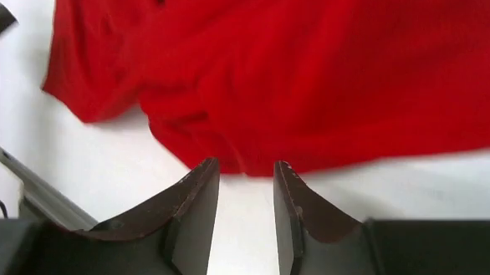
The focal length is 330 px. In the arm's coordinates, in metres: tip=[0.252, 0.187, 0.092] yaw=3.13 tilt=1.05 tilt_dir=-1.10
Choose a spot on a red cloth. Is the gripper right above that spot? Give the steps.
Red cloth: pixel (374, 51)
Where the gripper would land: (305, 161)
Error right in the picture: about 0.041 m
Error up in the picture: about 0.058 m
Picture right, in the arm's axes = (cos(yaw), sin(yaw)) = (cos(3.13), sin(3.13)) = (-1.000, 0.012)
Picture up, in the arm's axes = (-sin(yaw), cos(yaw)) = (-0.012, -1.000)
Move = error right * picture right + error up * picture up = 0.041 * (-1.000, 0.012) + 0.058 * (-0.012, -1.000) = (-0.042, -0.058) m
New position = tip + move = (0.252, 0.187) + (-0.042, -0.058) = (0.210, 0.129) m
Distance to move = sqrt((-0.042)^2 + (-0.058)^2) = 0.072 m
Lined up (within 0.02 m)? 0.072 >= 0.02, so no
